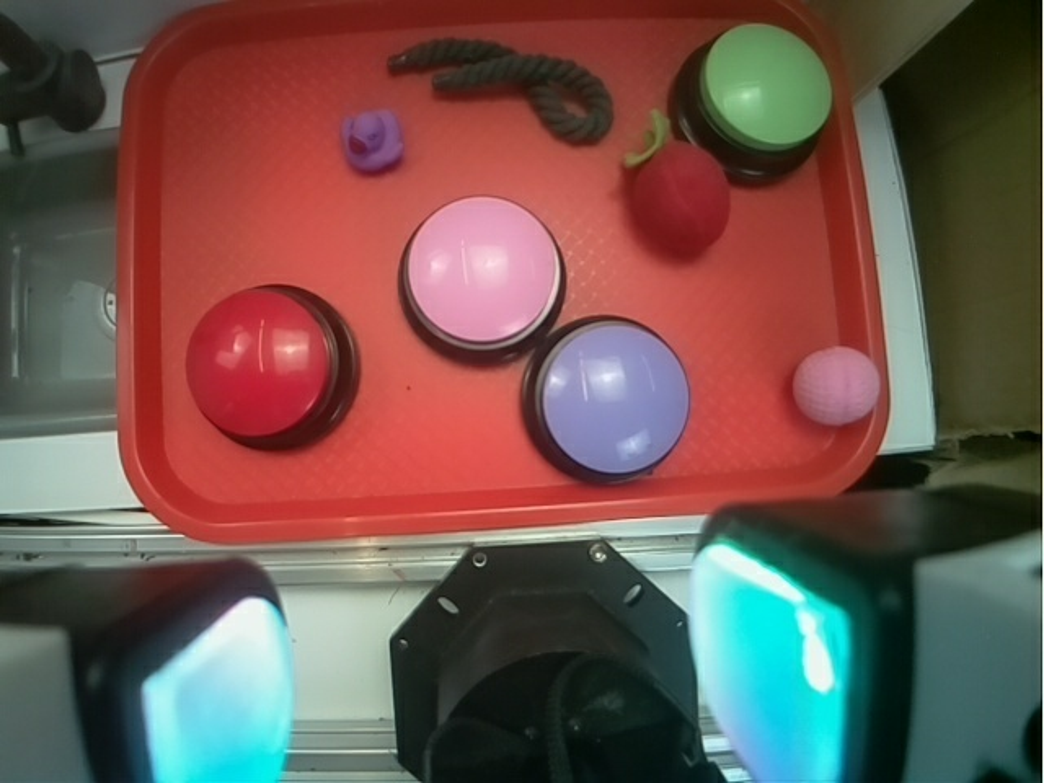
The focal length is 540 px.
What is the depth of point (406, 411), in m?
0.29
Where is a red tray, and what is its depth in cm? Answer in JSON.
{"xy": [247, 214], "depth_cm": 29.0}
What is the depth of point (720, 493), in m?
0.28
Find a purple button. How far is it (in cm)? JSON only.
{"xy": [612, 397], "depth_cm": 26.0}
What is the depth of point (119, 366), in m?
0.27
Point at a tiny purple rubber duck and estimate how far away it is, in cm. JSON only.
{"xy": [372, 142], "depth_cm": 27.9}
